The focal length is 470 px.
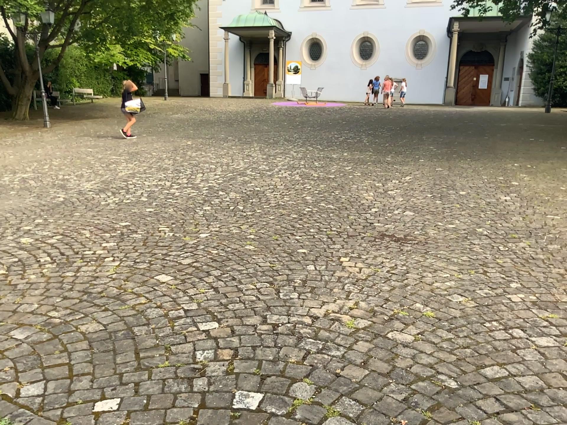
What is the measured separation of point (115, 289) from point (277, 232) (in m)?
1.72

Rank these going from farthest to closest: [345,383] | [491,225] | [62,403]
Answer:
[491,225] → [345,383] → [62,403]

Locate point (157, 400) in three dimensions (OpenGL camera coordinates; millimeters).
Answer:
(-434, -672, -1684)

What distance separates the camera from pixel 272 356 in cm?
202

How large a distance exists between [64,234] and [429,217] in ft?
11.4

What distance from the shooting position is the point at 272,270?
10.5 feet

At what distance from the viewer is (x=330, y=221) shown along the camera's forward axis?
4.58 meters

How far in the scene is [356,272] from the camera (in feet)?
10.4

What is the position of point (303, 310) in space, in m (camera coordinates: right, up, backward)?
(0.13, -0.52, -2.53)

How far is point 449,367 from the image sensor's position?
77.5 inches

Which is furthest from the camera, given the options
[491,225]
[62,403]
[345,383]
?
[491,225]

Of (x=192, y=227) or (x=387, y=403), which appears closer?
(x=387, y=403)

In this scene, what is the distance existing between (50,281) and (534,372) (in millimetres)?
2623

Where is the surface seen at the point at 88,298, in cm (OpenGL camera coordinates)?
(-105, -48, -261)

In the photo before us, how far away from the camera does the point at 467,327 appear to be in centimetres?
236

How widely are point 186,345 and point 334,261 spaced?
157 centimetres

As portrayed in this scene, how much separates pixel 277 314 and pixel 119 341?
30.9 inches

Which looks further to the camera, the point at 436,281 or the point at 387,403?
the point at 436,281

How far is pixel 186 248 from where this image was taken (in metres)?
3.66

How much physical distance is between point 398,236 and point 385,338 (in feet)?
6.61

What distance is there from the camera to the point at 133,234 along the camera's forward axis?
13.1 ft

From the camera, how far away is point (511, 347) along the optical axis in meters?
2.16

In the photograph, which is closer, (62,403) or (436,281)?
(62,403)
